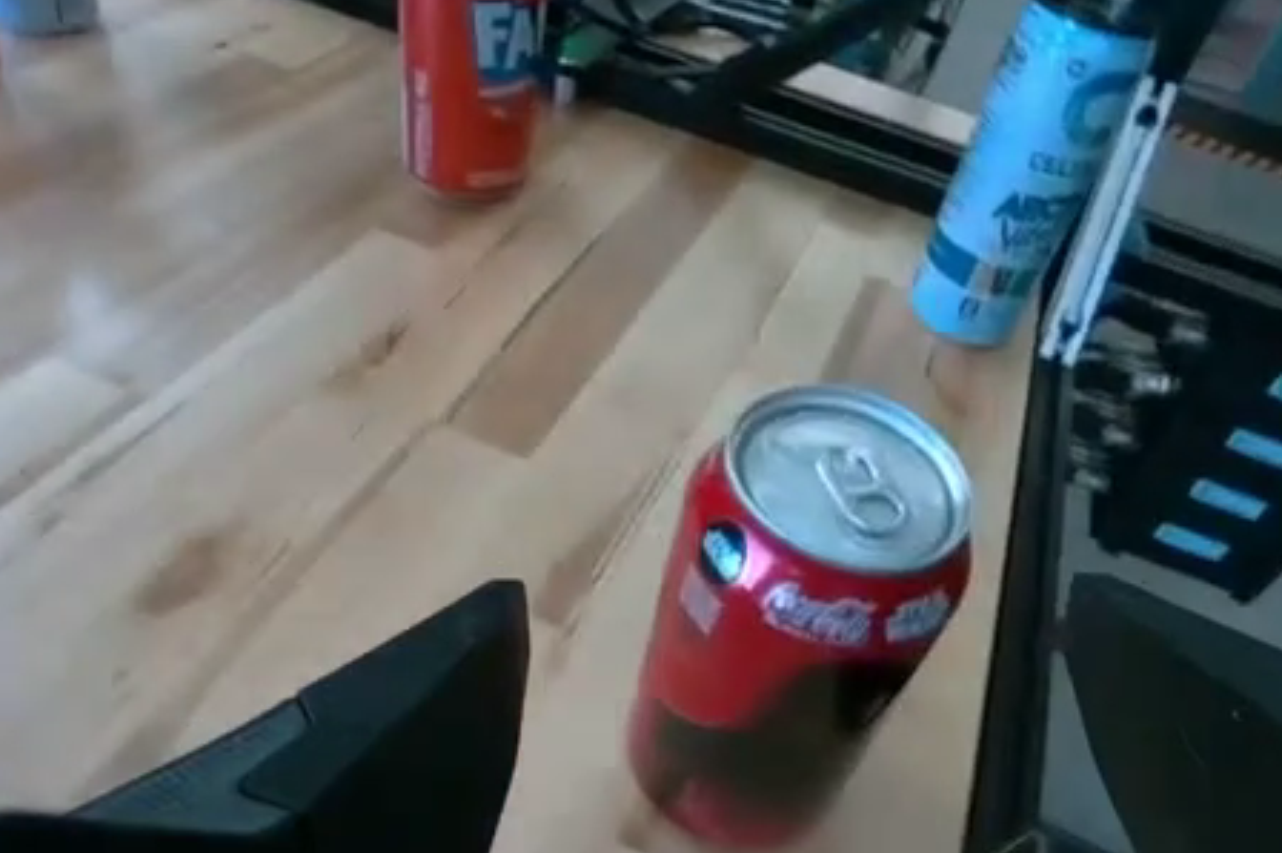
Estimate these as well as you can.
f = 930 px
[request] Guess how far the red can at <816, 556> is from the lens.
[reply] about 17.9 cm
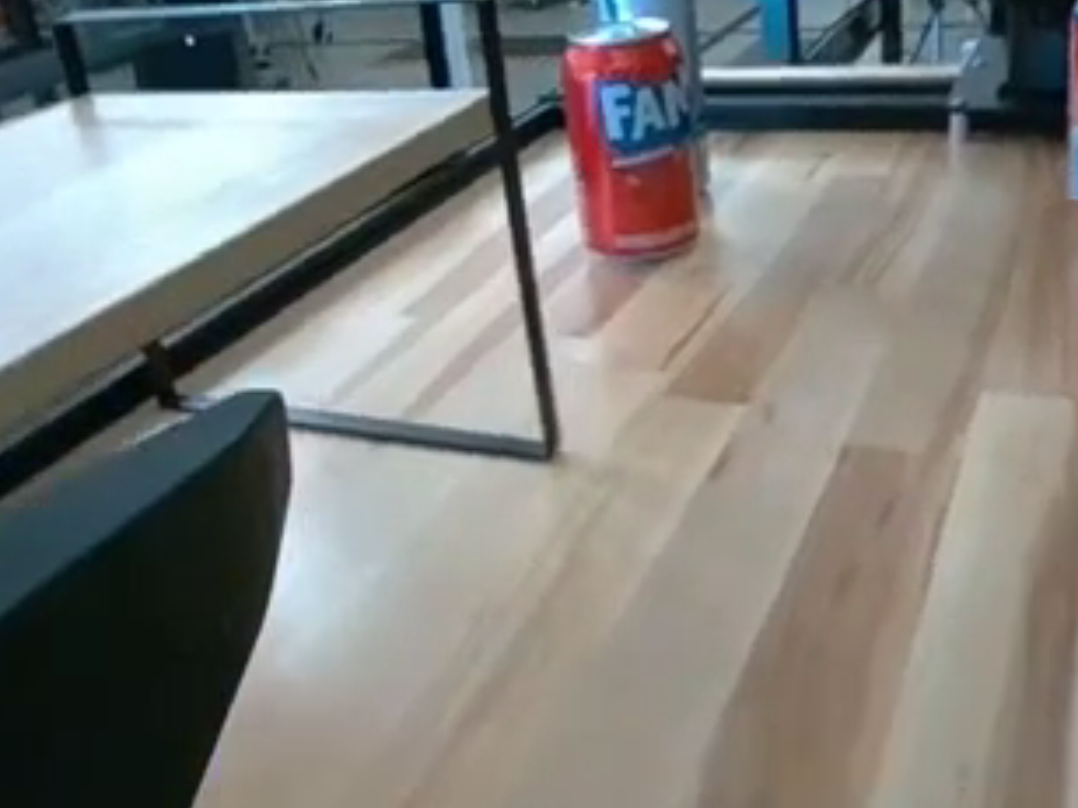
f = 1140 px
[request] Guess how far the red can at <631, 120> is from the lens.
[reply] about 58.3 cm
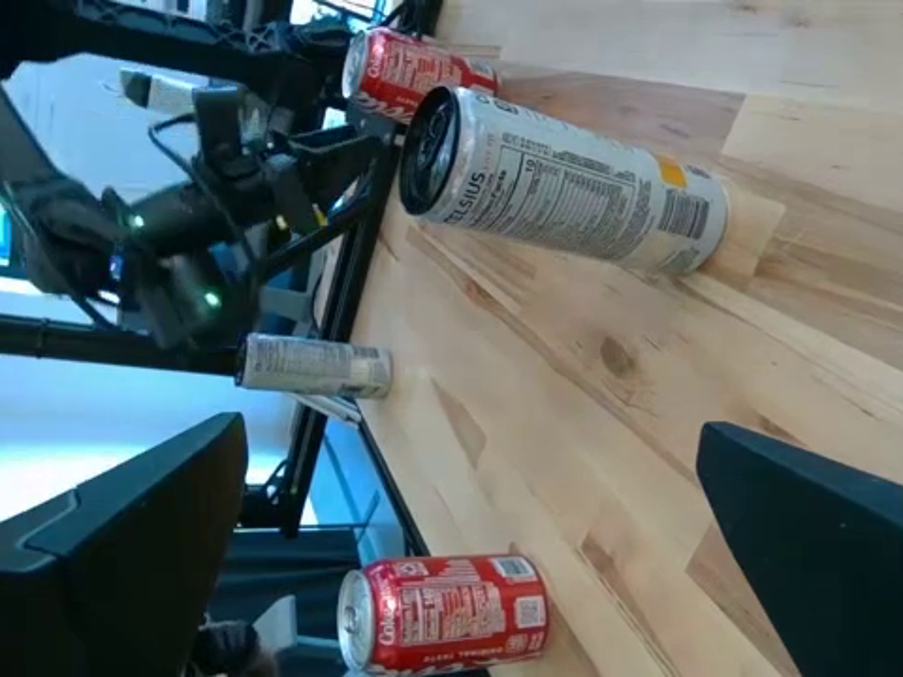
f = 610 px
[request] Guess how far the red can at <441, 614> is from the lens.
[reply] about 34.8 cm
